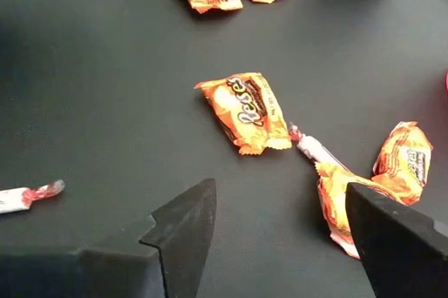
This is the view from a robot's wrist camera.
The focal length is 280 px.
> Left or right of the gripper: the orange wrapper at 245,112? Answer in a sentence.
In the photo, the orange wrapper at 245,112 is found to the left of the gripper.
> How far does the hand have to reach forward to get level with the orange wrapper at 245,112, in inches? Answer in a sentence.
Measured along the approach axis, the fingertips are short of the orange wrapper at 245,112 by 3.9 in.
